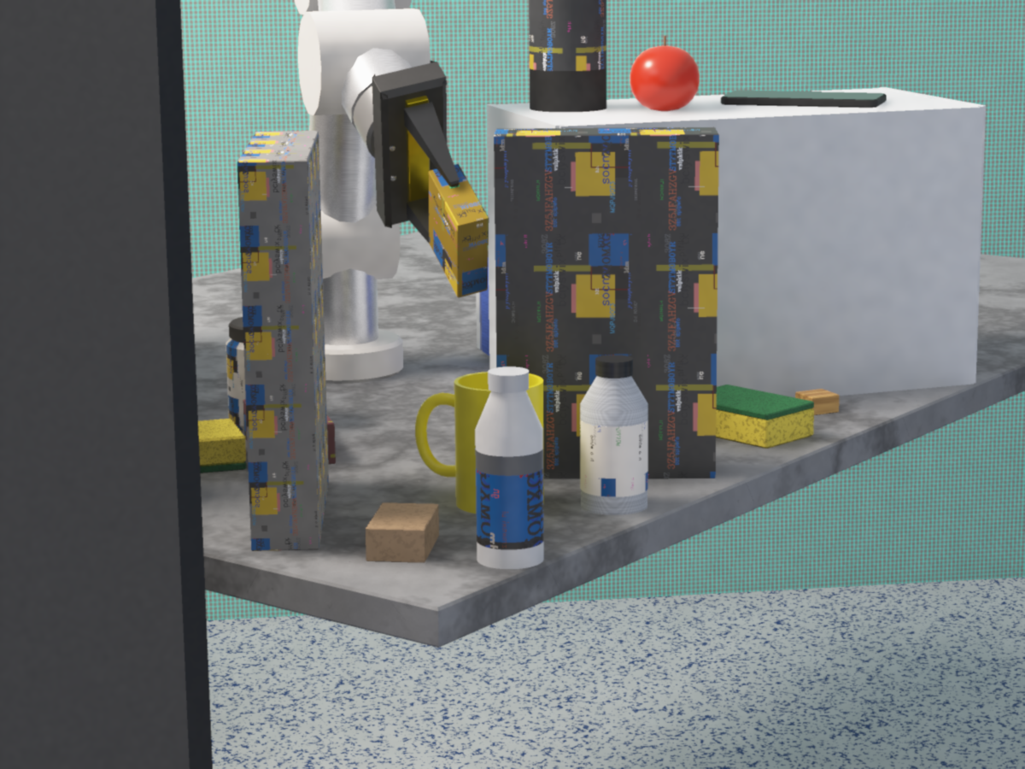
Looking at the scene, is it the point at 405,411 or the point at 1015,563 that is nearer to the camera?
the point at 405,411

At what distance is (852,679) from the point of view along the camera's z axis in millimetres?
3977

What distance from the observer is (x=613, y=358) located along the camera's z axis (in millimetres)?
1807

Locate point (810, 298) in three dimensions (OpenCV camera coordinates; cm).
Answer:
(28.9, -8.3, 217.9)

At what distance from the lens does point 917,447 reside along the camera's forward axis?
4.451m

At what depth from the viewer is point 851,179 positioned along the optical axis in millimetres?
2166

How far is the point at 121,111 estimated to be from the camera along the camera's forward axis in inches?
51.60

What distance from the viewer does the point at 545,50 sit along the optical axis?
2.174 meters

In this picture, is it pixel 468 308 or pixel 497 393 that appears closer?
pixel 497 393

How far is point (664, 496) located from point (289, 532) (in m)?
0.330

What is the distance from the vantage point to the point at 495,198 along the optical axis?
6.113 feet

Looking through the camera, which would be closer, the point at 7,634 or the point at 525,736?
the point at 7,634

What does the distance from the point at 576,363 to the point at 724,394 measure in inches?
9.27

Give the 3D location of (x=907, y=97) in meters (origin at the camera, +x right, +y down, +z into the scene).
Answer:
(0.402, -0.292, 2.289)

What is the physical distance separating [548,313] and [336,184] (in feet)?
1.444

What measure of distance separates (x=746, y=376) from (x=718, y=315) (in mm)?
69

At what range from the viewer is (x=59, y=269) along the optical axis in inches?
53.88
